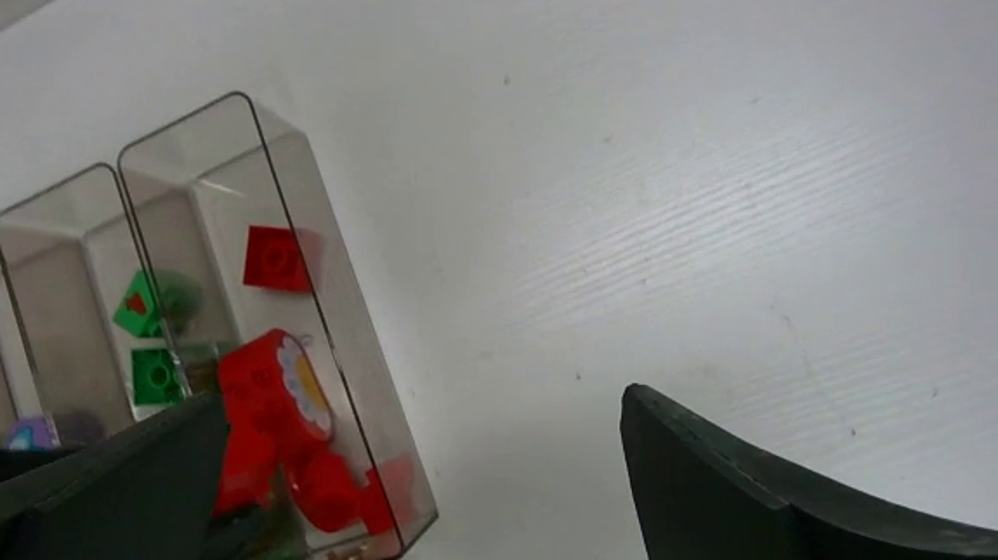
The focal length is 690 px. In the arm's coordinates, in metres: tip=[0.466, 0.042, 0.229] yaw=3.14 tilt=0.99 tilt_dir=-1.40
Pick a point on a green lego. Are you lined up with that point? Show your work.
Green lego: pixel (139, 314)
Where the gripper would land if lowered vertically: (539, 387)
Offset right in the picture ≈ -0.203 m
Offset up in the picture ≈ 0.040 m
Picture right, in the arm's axes = (cos(yaw), sin(yaw)) = (cos(3.14), sin(3.14)) = (-1.000, 0.002)
Picture up, in the arm's axes = (-sin(yaw), cos(yaw)) = (-0.002, -1.000)
Move = offset right × picture right + offset up × picture up = -0.203 × (-1.000, 0.002) + 0.040 × (-0.002, -1.000) = (0.203, -0.040) m
Target = tip + move = (0.466, 0.042) + (0.203, -0.040) = (0.669, 0.002) m
Length of the move = √(0.203² + (-0.040)²) = 0.207 m
Lined up (within 0.02 m)? 0.207 ≥ 0.02, so no
